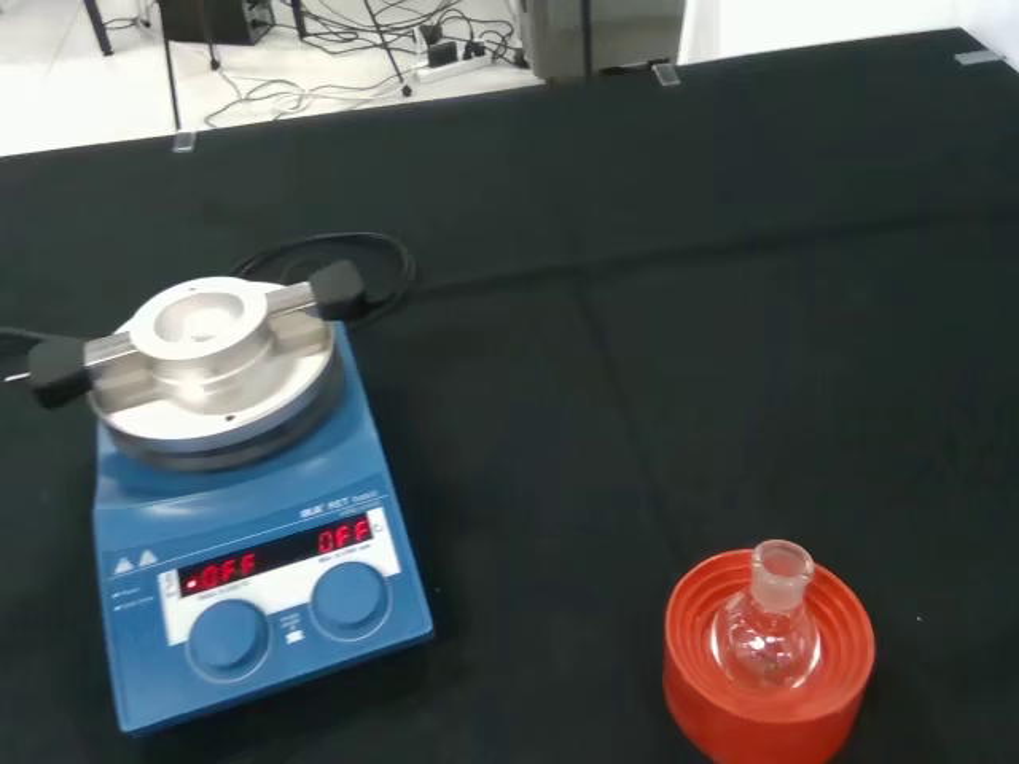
**Question:** Before I do anything, I need to know how wide the flask is. Measure in mm. Return JSON.
**Answer:** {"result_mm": 42}

**Question:** How far back from the lens is the stand? Measure in mm. Return JSON.
**Answer:** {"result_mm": 452}

**Question:** What's the distance from my viewpoint to the flask? Measure in mm. Return JSON.
**Answer:** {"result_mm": 448}

